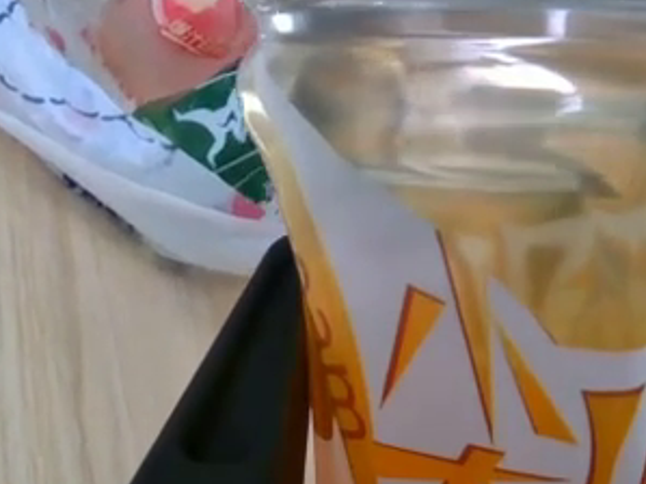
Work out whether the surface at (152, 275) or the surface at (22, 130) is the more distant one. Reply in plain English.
Comparing the surface at (152, 275) with the surface at (22, 130), the object at greater depth is the surface at (152, 275).

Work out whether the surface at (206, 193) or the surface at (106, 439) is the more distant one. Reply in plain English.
Comparing the surface at (206, 193) with the surface at (106, 439), the object at greater depth is the surface at (206, 193).

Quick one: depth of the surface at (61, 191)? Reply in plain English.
The surface at (61, 191) lies at roughly 11.8 in from the camera.

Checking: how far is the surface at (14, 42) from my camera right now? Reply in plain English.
The image puts the surface at (14, 42) at a depth of 11.1 in.

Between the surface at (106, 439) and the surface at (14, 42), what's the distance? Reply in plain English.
distance from the surface at (106, 439) to the surface at (14, 42) is roughly 5.9 in

